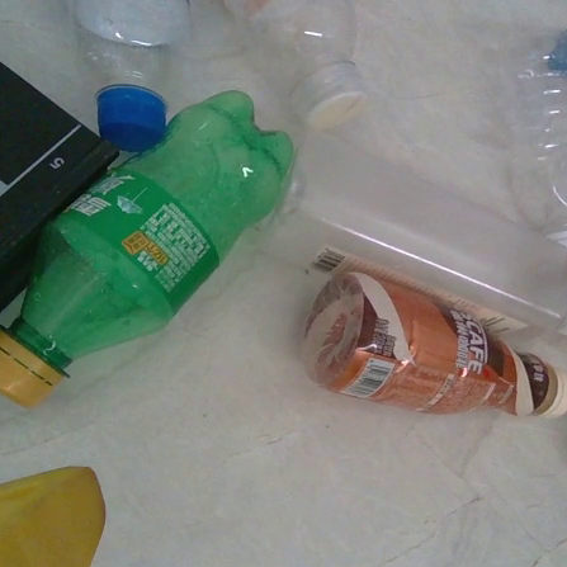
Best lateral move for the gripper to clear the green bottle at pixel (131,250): right.
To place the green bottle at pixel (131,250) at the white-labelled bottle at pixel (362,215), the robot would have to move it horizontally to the right in the image.
